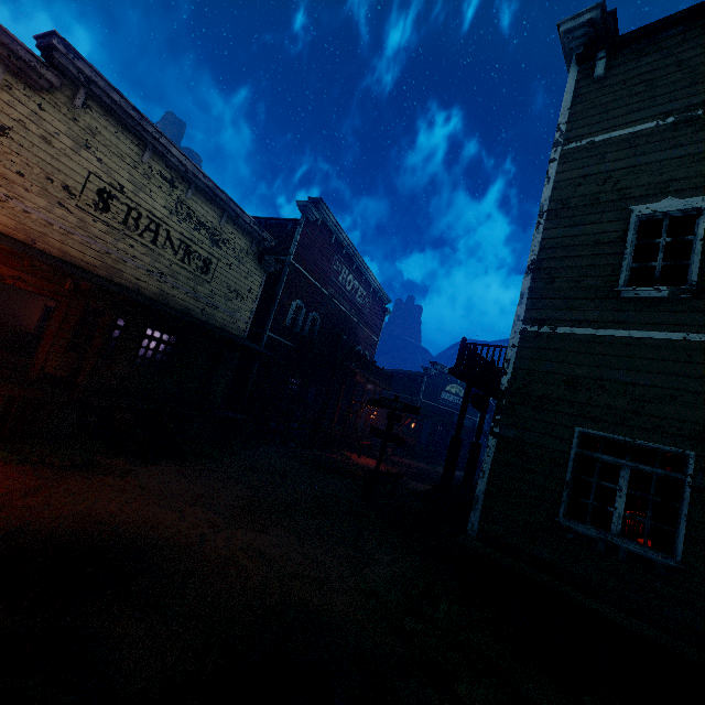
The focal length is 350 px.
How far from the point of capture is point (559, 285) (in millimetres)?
6605

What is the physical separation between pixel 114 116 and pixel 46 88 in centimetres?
162

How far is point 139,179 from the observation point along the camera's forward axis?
10.6 meters

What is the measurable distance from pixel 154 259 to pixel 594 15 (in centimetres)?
1292

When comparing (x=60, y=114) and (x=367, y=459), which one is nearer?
(x=60, y=114)

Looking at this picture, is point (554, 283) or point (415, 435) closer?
point (554, 283)

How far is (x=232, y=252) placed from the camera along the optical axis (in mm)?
14523

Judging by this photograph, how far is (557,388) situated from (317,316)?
1691cm

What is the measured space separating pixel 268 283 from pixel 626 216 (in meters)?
15.2

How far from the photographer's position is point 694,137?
5.92 m

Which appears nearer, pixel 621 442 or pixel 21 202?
pixel 621 442

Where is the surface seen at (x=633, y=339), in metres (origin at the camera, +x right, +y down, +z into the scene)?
(4.49, -0.20, 5.63)

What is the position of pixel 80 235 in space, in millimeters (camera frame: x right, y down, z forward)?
(-7336, -3170, 9523)

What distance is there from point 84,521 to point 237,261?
11.6 meters

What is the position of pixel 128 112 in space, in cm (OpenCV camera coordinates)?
(-619, -662, 973)

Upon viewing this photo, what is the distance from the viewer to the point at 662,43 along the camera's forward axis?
670 cm

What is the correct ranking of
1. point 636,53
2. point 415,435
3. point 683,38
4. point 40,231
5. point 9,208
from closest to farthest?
point 683,38 < point 636,53 < point 9,208 < point 40,231 < point 415,435

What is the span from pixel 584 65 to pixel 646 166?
3.17m

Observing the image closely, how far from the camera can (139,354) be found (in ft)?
39.0

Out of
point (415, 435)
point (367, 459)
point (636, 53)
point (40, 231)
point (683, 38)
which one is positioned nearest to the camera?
point (683, 38)

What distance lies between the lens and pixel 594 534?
17.1 ft

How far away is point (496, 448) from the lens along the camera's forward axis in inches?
255

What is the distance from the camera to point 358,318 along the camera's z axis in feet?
90.5
